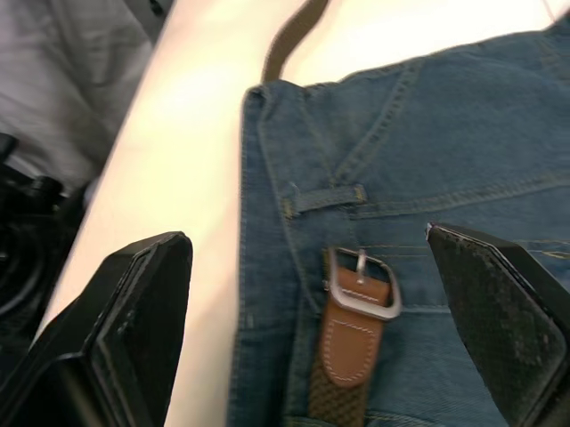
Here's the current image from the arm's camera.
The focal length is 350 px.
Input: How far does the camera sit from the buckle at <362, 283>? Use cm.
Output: Roughly 18.8 centimetres
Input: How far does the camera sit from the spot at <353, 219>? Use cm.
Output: Roughly 23.1 centimetres
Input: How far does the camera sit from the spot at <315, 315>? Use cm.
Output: Roughly 19.7 centimetres
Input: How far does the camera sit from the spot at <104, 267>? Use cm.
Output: Roughly 6.8 centimetres
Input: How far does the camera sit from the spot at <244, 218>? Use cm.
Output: Roughly 24.2 centimetres
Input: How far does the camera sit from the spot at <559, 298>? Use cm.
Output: Roughly 6.1 centimetres
